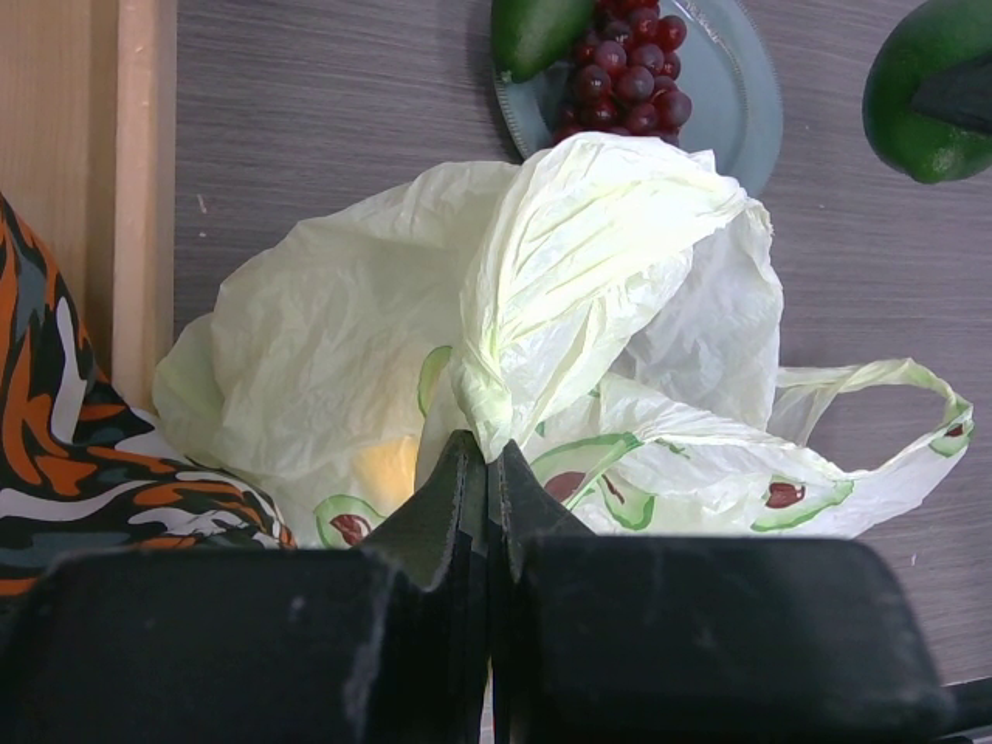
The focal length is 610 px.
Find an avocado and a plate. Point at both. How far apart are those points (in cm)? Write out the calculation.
Avocado: pixel (535, 31), depth ≈ 33.9 cm
Plate: pixel (729, 78), depth ≈ 44.2 cm
Difference across the image ≈ 15.1 cm
Depth difference = 44.2 - 33.9 = 10.3 cm
Total distance = sqrt(difference across the image^2 + depth difference^2) = sqrt(15.1^2 + 10.3^2) = 18.3 cm
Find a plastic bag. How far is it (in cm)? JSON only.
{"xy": [577, 303], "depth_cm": 15.0}
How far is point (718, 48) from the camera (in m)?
0.442
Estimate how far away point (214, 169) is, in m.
0.341
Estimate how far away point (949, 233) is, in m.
0.509
